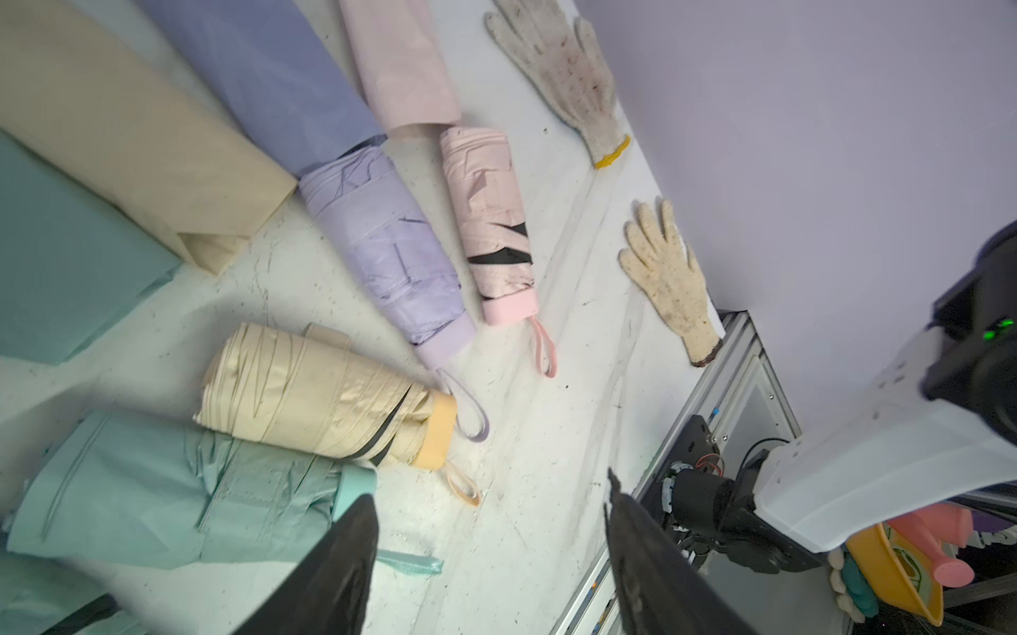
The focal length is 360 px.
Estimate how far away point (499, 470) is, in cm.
32.0
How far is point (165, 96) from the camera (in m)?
0.198
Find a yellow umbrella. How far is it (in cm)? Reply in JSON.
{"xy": [308, 396], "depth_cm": 21.0}
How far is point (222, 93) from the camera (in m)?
0.232
